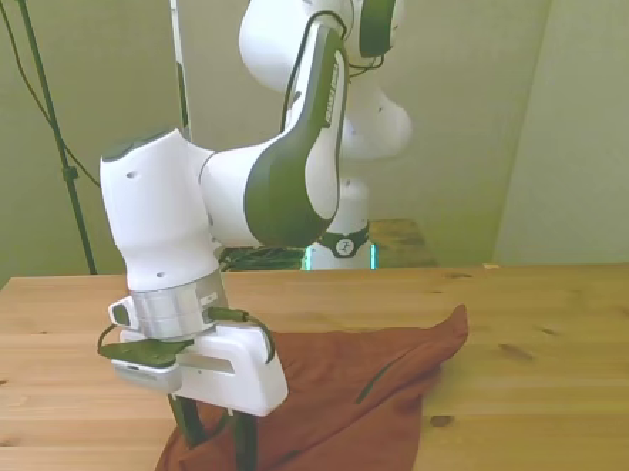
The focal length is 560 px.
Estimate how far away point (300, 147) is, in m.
0.49
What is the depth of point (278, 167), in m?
0.48
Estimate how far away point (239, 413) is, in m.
0.53
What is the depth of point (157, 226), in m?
0.47
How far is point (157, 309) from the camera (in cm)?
50.1
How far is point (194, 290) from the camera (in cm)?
49.8
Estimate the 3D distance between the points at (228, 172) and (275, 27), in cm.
19.2
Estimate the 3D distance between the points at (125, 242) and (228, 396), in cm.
16.5
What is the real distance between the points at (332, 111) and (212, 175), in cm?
13.1
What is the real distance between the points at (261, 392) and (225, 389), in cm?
4.3
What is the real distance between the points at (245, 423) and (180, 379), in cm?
7.9
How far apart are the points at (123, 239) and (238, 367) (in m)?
0.15
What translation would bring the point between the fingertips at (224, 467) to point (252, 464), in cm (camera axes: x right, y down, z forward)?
3.1, -1.1, -3.1
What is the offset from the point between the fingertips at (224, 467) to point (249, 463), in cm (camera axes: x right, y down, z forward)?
2.8, -1.4, -3.6
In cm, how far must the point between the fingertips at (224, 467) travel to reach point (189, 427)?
5.6
